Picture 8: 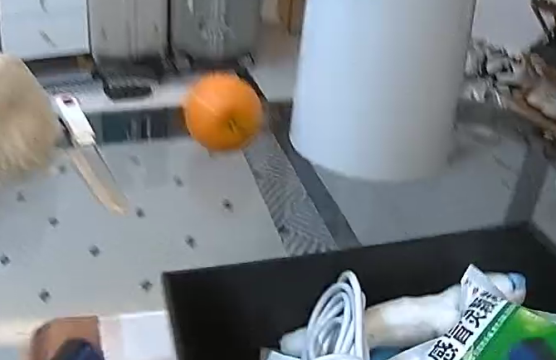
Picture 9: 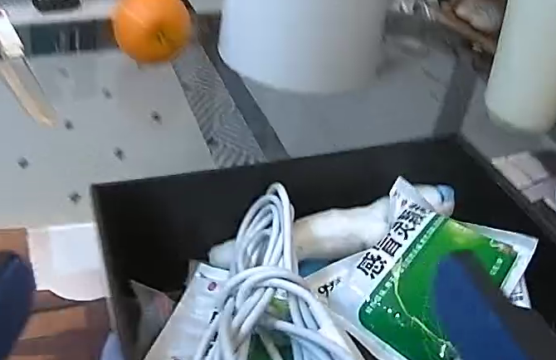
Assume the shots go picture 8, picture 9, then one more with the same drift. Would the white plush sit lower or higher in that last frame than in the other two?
higher

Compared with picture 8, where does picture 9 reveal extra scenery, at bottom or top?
bottom

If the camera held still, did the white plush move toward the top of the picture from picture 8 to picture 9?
yes

